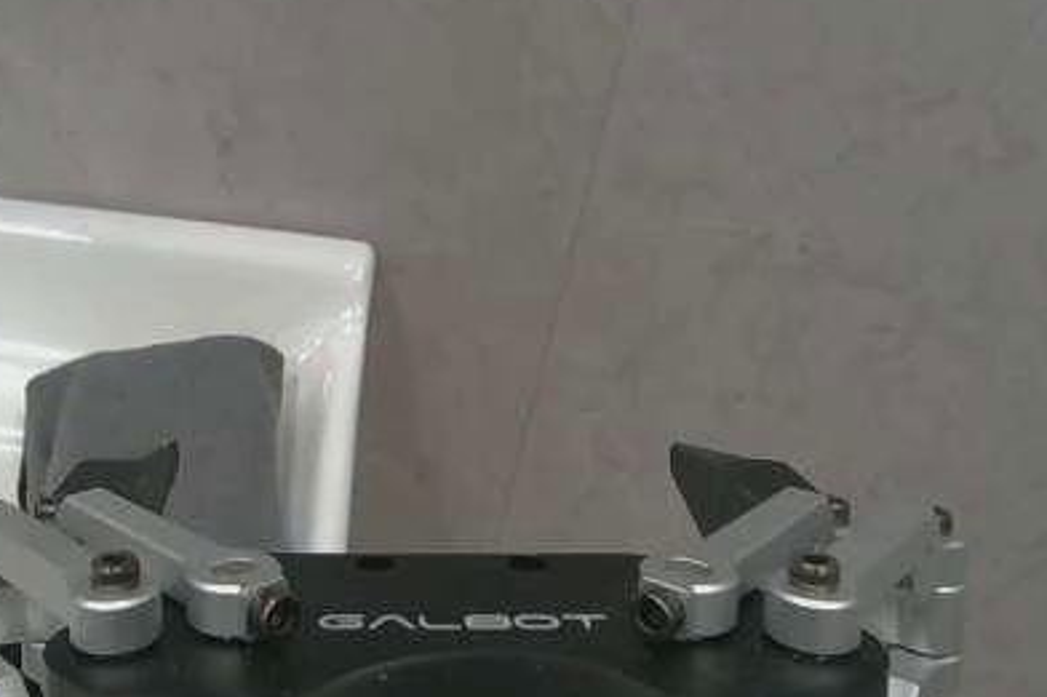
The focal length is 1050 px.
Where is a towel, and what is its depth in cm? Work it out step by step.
Position in the image: (161, 417)
Endpoints: (25, 443), (279, 443)
Size in pixels = 279 - 25 = 254 px
True size ~ 9.6 cm
Distance = focal length * true size / size in pixels = 1050 * 9.6 / 254 = 39.7 cm
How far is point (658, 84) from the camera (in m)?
0.432
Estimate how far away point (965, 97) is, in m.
0.427
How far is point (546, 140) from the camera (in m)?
0.447
